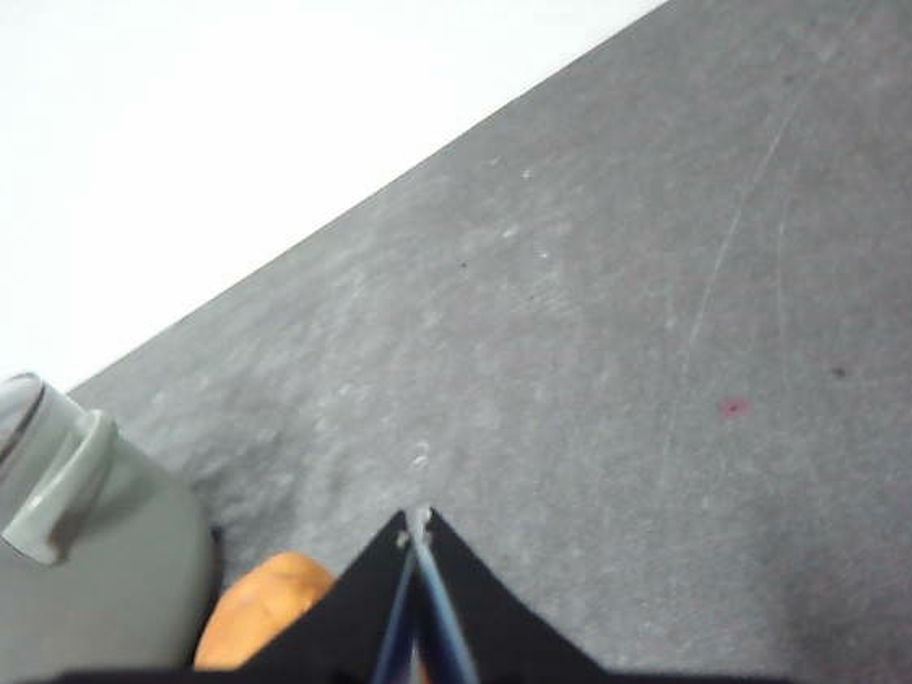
sideways + vertical offset from gripper axis to the pot at [30, 600]
Report lengths in centimeters. Answer in JSON. Positive means right and up.
Answer: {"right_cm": -15.8, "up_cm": -11.9}
How far left or right of the fingertips is the potato at [259, 606]? Report lengths in centimeters. Answer in JSON. Positive means right.
Answer: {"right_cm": -5.4}
How far forward, along the gripper's axis, is the potato at [259, 606] from the tips of the jaws? Report lengths in centimeters. Answer in JSON.
Answer: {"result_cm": 9.5}
Distance from the jaw tips to the pot at [30, 600] along the approach axis? Report lengths in centimeters. Answer in JSON.
Answer: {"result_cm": 13.5}
wrist view, fingers at the potato at [259, 606], up or down? Answer in JSON.
Answer: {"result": "down"}
